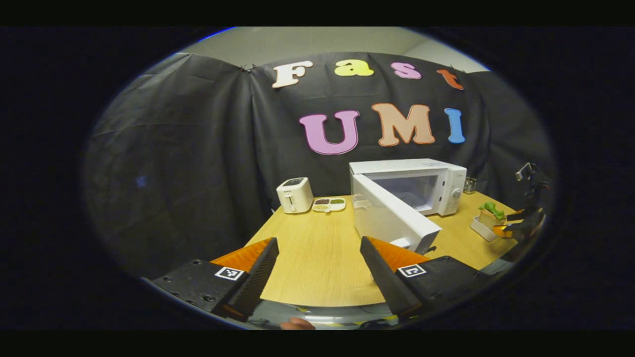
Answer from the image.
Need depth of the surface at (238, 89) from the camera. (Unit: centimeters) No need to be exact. about 70 centimeters
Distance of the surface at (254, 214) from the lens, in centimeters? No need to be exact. about 84 centimeters
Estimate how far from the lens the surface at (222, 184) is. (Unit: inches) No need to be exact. about 26 inches
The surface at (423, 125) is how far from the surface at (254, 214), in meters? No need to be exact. about 1.14 meters
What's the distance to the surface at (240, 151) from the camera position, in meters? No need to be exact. about 0.76 meters
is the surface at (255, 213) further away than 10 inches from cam yes
